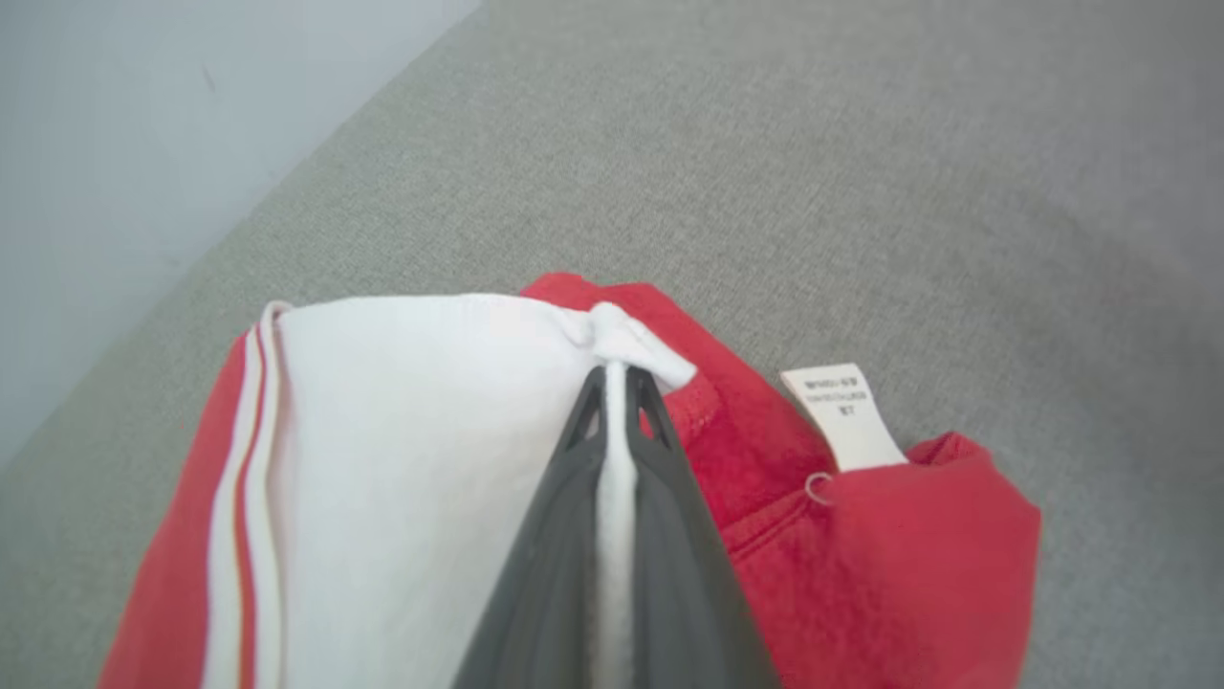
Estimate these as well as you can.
- the white label at <830, 388> major axis length: 2.9 centimeters
- the white label at <830, 388> depth value: 12.6 centimeters
